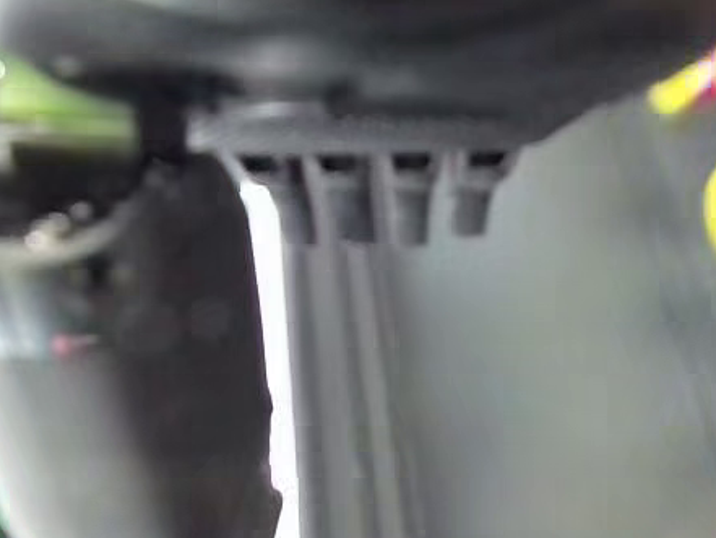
Q: Give me the depth of the point at <172, 361>. In centimeters, please. Just the number.
A: 6.6
Q: Give me the depth of the point at <51, 147>. In centimeters, please. Just the number.
A: 5.9
Q: Give me the depth of the point at <544, 34>. In centimeters, please. Just the number.
A: 5.0
Q: Give me the depth of the point at <80, 480>. In centimeters, please. Just the number.
A: 6.6
Q: Give me the depth of the point at <54, 56>. In centimeters, please. Just the number.
A: 5.1
Q: Give me the depth of the point at <5, 244>. In centimeters, please. Just the number.
A: 5.8
Q: Depth estimate for the point at <476, 156>, please. In centimeters, please. Just the number.
A: 8.9
Q: how far is it the point at <476, 156> to the point at <80, 480>
In centimeters, please. Just the number.
A: 7.7
